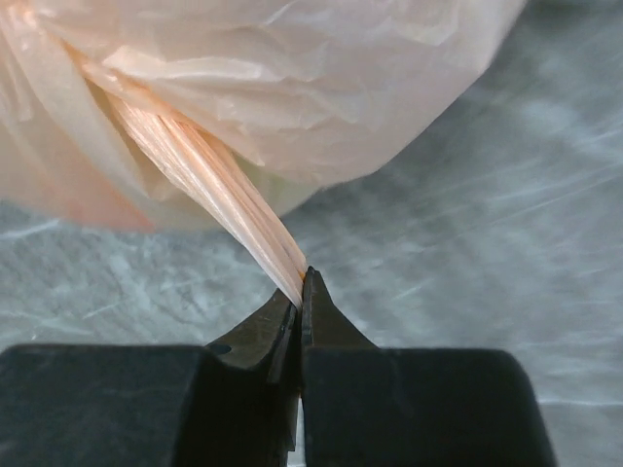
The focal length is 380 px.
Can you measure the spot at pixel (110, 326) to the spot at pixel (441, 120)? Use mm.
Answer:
around 289 mm
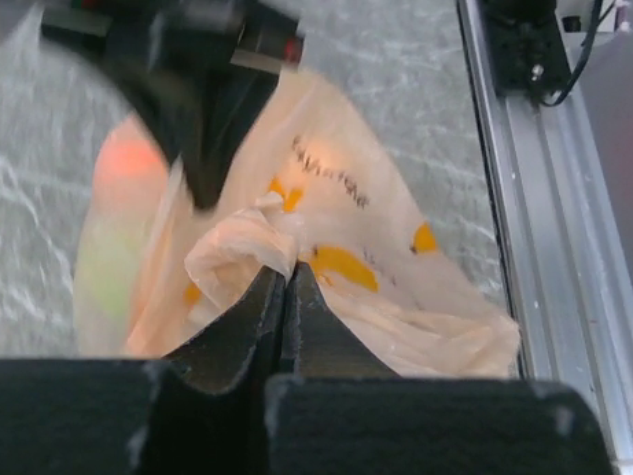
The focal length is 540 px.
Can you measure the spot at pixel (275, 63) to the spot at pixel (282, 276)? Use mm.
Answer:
around 132 mm
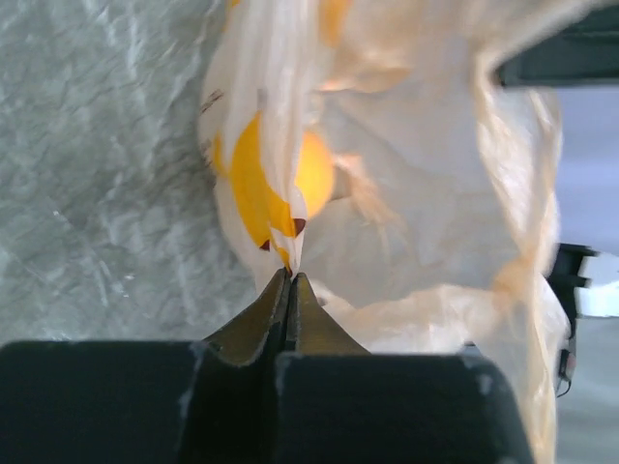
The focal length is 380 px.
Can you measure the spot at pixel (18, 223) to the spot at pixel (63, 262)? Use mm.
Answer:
around 32 mm
